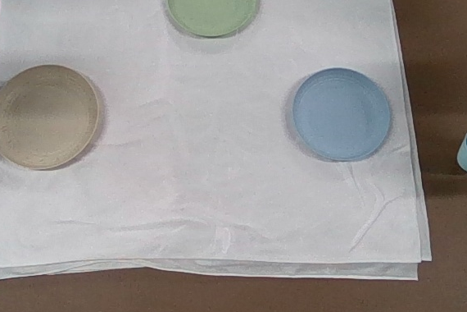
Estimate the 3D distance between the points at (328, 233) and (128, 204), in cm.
39.7
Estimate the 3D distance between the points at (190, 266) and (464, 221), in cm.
54.5
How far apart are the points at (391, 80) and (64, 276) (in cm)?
77.9
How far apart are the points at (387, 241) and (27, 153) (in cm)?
74.1
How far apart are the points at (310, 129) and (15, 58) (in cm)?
66.3
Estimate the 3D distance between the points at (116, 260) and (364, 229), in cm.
48.3
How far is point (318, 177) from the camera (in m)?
1.067
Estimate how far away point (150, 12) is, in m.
1.205
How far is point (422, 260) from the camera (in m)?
1.006
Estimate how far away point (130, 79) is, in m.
1.149
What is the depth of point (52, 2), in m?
1.215
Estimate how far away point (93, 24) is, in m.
1.195
